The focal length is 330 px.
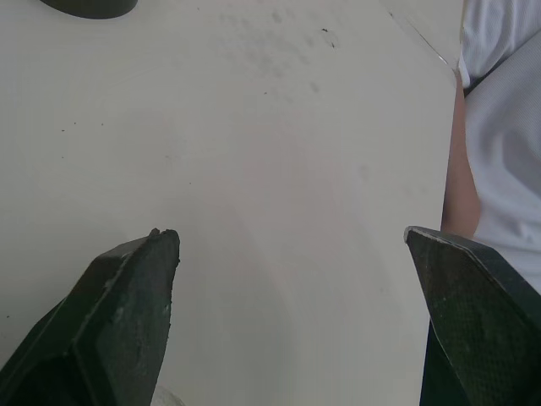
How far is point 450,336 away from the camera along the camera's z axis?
0.078 meters

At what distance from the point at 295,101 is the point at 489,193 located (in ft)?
1.462

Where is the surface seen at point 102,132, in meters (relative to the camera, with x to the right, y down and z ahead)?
(-0.062, -0.025, 0.124)

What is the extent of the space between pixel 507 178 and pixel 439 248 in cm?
51.8

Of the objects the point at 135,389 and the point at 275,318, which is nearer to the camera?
the point at 135,389

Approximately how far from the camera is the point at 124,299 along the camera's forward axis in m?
0.063

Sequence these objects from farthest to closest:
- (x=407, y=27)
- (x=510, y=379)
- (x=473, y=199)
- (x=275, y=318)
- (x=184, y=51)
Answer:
1. (x=473, y=199)
2. (x=407, y=27)
3. (x=184, y=51)
4. (x=275, y=318)
5. (x=510, y=379)

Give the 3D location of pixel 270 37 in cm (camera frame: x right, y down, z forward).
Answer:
(0.0, -9.9, 20.2)

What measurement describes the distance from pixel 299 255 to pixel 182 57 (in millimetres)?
109

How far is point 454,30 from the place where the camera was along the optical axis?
15.51 inches

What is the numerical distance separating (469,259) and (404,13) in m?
0.333

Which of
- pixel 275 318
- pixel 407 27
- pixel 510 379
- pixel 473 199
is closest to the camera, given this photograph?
pixel 510 379

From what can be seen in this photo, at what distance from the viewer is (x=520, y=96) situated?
18.59 inches

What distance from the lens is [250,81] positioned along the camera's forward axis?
0.591 feet

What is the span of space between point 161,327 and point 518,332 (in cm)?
7.5

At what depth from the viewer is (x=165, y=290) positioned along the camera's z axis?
87 mm

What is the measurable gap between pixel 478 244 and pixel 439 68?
0.312m

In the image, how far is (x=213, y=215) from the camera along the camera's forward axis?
0.432ft

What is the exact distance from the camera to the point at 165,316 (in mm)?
86

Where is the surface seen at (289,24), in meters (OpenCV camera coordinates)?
(0.013, -0.115, 0.217)

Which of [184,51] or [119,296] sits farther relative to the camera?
[184,51]

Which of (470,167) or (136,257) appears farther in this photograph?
(470,167)

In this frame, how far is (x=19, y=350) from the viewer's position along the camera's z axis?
5.7cm
